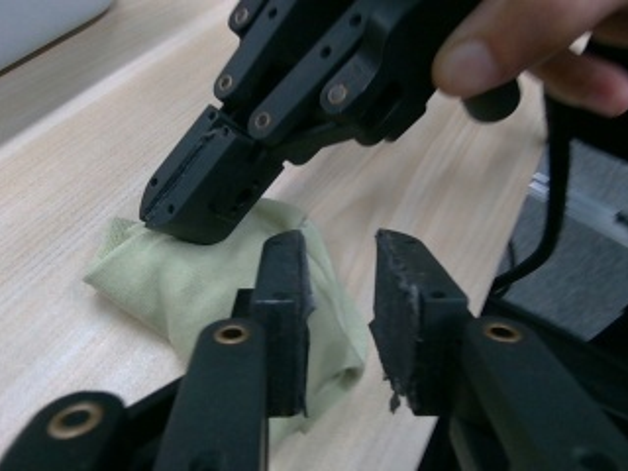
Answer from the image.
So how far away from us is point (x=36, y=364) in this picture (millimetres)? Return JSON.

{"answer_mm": 130}

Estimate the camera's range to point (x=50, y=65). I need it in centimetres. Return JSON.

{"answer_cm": 20}

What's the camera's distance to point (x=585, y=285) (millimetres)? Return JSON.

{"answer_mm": 969}

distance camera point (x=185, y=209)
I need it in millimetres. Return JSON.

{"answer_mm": 120}

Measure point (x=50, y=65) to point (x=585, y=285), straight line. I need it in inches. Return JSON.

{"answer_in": 43}

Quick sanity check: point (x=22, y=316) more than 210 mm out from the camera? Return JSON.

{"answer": false}

